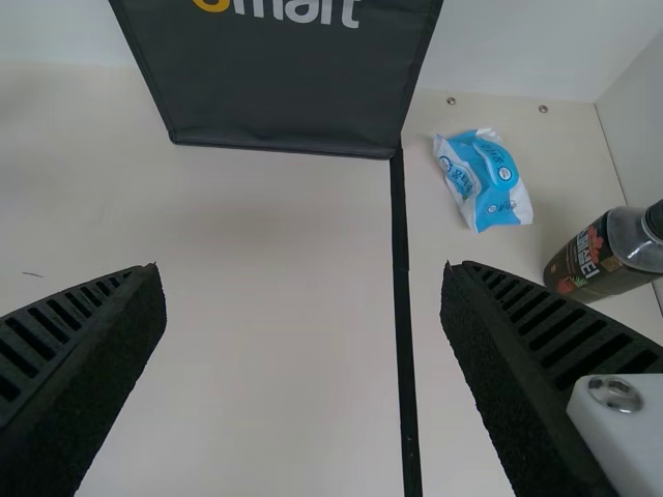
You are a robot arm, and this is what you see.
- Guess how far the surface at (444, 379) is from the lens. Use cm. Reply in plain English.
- The range from the camera to the surface at (444, 379) is 42.4 centimetres.
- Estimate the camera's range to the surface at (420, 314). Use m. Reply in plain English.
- The depth of the surface at (420, 314) is 0.451 metres.
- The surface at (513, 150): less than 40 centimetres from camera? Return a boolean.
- false
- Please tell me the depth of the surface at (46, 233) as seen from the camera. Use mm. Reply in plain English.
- In this image, the depth of the surface at (46, 233) is roughly 461 millimetres.
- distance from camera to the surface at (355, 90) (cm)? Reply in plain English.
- Looking through the camera, the surface at (355, 90) is about 44.3 centimetres away.
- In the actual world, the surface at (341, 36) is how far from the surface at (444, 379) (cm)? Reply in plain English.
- As the crow flies, the surface at (341, 36) to the surface at (444, 379) is 35.8 centimetres.
